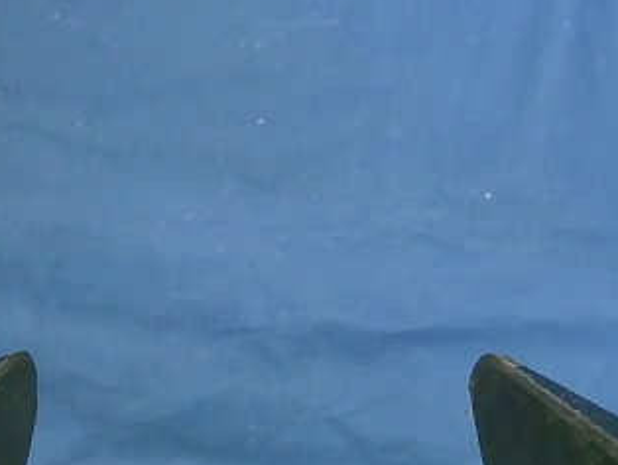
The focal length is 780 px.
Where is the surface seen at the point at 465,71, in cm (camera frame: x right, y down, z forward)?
(7.7, -7.9, 39.6)

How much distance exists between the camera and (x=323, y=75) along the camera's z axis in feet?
1.30

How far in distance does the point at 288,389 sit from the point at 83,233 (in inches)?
5.21

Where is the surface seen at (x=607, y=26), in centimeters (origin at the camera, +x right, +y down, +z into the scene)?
(14.6, -10.1, 39.6)

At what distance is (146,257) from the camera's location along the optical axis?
1.293 feet

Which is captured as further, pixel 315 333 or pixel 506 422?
pixel 315 333

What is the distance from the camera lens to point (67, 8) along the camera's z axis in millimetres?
401

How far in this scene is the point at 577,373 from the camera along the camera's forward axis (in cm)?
39.0

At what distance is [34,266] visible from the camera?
0.39 m

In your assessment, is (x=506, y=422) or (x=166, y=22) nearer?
(x=506, y=422)

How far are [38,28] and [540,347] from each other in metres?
0.30

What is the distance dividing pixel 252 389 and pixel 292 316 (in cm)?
4.2

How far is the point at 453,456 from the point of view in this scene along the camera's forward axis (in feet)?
1.27

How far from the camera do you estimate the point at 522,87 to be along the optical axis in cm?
39.5

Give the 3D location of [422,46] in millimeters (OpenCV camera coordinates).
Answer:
(56, -92, 397)

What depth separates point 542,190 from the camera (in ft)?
1.29

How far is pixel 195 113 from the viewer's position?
0.40 metres

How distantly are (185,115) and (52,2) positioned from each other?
9.2 cm

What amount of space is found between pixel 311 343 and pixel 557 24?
0.654 ft

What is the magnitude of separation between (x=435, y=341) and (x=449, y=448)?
2.13 inches
